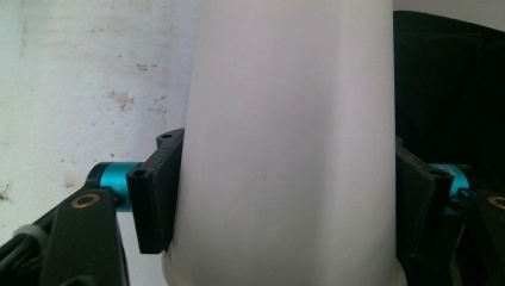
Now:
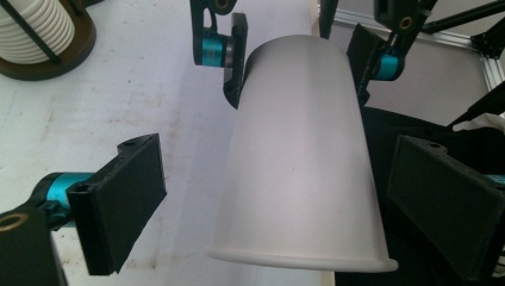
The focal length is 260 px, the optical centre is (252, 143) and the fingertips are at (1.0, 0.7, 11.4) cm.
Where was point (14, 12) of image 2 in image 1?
out of view
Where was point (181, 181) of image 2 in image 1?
[181, 100]
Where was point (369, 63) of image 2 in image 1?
out of view
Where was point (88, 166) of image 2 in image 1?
[77, 85]
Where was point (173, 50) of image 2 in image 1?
out of view
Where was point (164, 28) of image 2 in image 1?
out of view
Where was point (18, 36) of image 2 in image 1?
out of view
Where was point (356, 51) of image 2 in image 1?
out of view
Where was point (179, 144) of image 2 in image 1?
[176, 57]
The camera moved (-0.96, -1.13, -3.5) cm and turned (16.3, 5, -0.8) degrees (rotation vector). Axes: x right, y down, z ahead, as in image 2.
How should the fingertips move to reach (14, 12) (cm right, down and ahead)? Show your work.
Match in image 1: out of view, so can't triangulate
Depth by eye ≈ 20.4 cm
Right of the camera = (x - centre x) × depth / focal length = (14 - 252) × 20.4 / 260 = -18.7 cm
Down from the camera = (y - centre y) × depth / focal length = (12 - 143) × 20.4 / 260 = -10.3 cm
Offset = (right, down, depth) - fingertips = (-18.7, -10.3, 20.4) - (1.0, 0.7, 11.4) = (-19.7, -11.0, 9.0) cm
Would closing now pinch that exact spot? no
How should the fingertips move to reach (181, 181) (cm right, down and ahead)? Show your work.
Match in image 1: (181, 100)
Lens distortion: small
Corrected for the turn = (181, 100) rotated by (-16.3, -5, 0.8) degrees = (157, 173)
Parallax in x = 157 - 181 = -24 px
Pixels from centre = 157 - 252 = -95 px
Depth = (focal length × move right - pixels from centre × move ahead) / parallax = (260 × (-0.96) - (-95) × (-3.5)) / (-24) = (-249.6 - 332.5) / (-24) = -582.1 / (-24) = 24.3 cm
Right of the camera = (x - centre x) × depth / focal length = (181 - 252) × 24.3 / 260 = -6.6 cm
Down from the camera = (y - centre y) × depth / focal length = (181 - 143) × 24.3 / 260 = 3.6 cm
Offset = (right, down, depth) - fingertips = (-6.6, 3.6, 24.3) - (1.0, 0.7, 11.4) = (-7.6, 2.9, 12.9) cm
Would closing now pinch that exact spot? no
